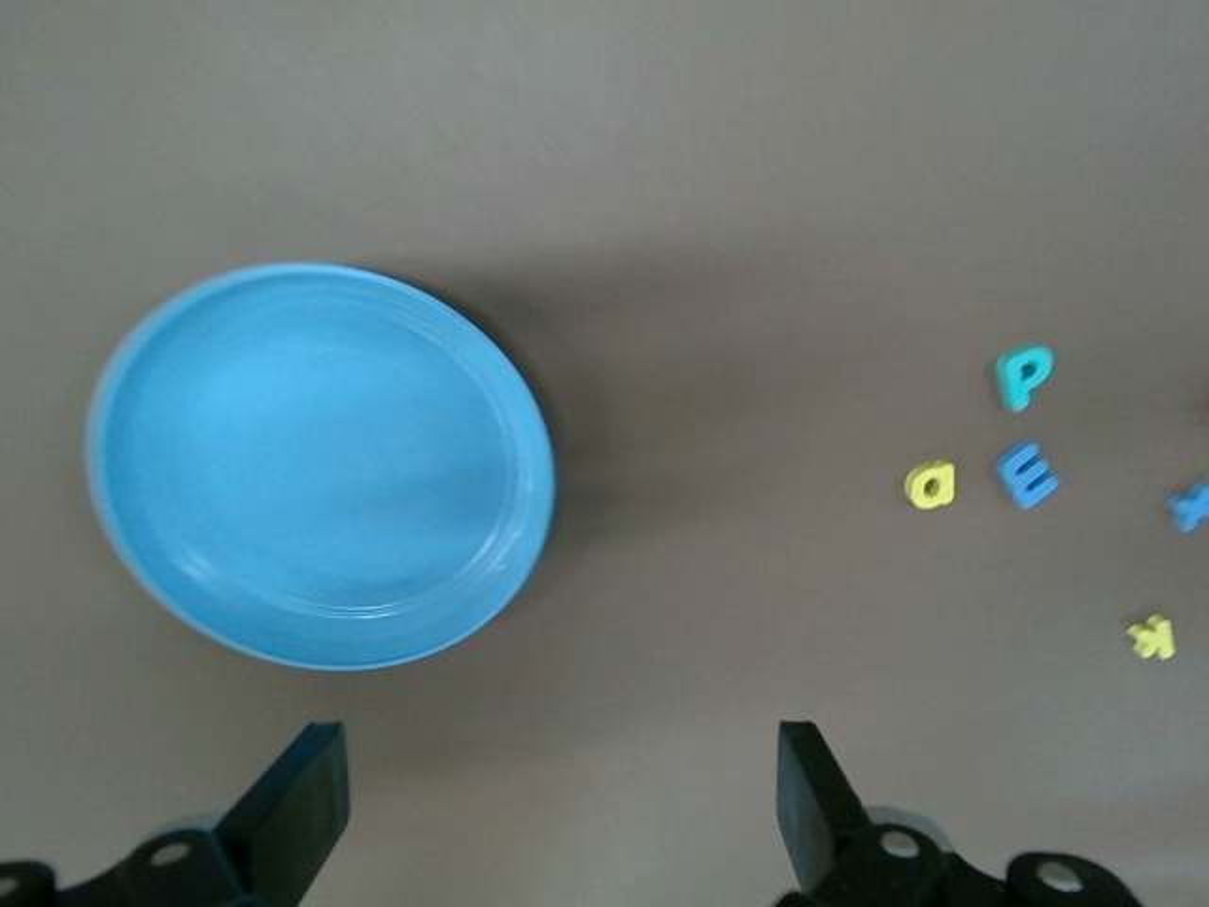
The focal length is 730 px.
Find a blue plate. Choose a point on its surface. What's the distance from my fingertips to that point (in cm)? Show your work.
Where the fingertips would meet: at (564, 738), depth ≈ 16.4 cm
Blue plate: at (322, 462), depth ≈ 34.3 cm
Ahead = object depth − fingertip depth = 34.3 − 16.4 = 17.9 cm
Right of the fingertips ≈ -12.5 cm
Down from the fingertips ≈ -6.2 cm
Distance = √(ahead² + right² + down²) = √(17.9² + (-12.5)² + (-6.2)²) = 22.7 cm
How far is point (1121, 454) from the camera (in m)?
0.416
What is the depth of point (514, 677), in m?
0.409
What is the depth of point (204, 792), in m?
0.406
